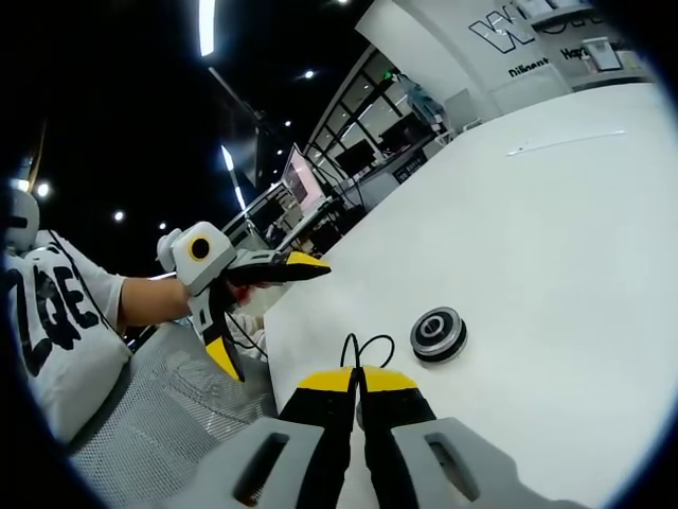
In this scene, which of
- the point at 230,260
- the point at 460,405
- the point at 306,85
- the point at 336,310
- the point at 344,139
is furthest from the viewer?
the point at 344,139

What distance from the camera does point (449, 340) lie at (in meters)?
0.14

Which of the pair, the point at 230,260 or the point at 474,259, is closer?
the point at 474,259

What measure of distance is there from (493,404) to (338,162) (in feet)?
8.82

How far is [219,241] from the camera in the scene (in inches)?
9.08

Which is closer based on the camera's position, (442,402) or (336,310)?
(442,402)

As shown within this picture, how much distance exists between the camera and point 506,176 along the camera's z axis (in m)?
0.28

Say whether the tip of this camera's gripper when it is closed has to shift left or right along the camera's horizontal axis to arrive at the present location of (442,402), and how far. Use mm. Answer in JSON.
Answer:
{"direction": "right", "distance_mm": 57}

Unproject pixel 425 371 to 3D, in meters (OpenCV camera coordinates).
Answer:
(0.057, 0.083, 0.146)

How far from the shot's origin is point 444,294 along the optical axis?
0.661 ft

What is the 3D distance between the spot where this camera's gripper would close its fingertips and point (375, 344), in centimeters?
9.3

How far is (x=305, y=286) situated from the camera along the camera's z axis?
1.784 ft

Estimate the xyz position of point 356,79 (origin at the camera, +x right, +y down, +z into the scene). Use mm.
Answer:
(135, -3153, 2963)

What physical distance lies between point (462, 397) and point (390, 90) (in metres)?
3.96

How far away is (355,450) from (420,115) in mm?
2714

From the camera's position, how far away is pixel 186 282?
20.2 cm

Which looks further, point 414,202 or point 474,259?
point 414,202

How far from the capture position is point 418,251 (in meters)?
0.30

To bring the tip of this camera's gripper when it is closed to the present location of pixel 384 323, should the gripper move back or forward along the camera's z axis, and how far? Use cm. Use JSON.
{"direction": "forward", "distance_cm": 10.5}

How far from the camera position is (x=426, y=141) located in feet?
6.62

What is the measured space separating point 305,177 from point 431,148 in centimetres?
191.3

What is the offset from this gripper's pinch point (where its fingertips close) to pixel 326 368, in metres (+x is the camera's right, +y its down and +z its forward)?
(-0.028, 0.058, 0.103)

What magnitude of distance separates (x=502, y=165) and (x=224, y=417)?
62.0 centimetres

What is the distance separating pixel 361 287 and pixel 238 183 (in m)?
4.57

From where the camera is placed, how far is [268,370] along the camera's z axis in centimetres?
33.0

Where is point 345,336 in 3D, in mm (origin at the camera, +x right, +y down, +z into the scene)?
(-3, 91, 258)

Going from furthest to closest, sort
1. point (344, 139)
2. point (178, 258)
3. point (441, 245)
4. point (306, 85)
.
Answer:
1. point (344, 139)
2. point (306, 85)
3. point (441, 245)
4. point (178, 258)
